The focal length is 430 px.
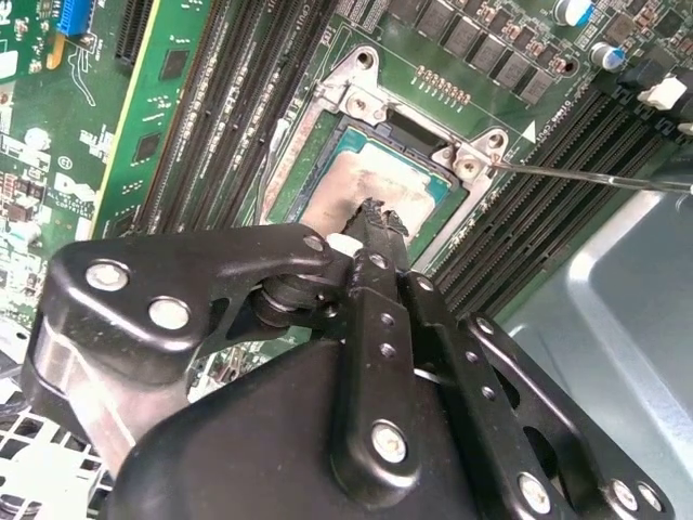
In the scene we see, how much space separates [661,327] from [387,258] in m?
0.10

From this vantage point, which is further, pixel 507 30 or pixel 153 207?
pixel 153 207

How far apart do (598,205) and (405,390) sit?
0.466 feet

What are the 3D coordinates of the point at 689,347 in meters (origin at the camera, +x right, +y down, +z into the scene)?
(0.109, 0.028, 0.134)

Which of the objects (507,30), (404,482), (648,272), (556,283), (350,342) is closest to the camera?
(404,482)

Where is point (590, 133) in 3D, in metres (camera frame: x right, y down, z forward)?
(0.090, -0.045, 0.155)

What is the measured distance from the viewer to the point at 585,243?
18.3 cm

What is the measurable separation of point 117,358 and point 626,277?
175 mm

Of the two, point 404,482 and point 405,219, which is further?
point 405,219

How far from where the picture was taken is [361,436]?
2.38 inches

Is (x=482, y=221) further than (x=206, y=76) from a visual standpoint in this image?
Yes

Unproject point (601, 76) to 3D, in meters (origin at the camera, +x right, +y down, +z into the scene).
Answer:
(0.087, -0.061, 0.144)

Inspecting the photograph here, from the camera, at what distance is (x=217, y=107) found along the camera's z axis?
0.494 ft

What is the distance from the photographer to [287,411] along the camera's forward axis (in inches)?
2.61

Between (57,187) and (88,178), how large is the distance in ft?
0.05

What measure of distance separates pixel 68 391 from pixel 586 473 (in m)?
0.10

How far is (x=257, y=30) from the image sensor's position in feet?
0.45

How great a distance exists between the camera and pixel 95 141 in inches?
6.29

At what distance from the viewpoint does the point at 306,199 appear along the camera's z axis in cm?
16.8

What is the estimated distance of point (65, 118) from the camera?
0.15 m

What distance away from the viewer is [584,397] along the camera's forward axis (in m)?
0.15

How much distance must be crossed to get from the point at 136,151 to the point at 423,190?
10.0 cm

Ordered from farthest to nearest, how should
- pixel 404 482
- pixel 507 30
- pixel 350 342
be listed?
pixel 507 30, pixel 350 342, pixel 404 482
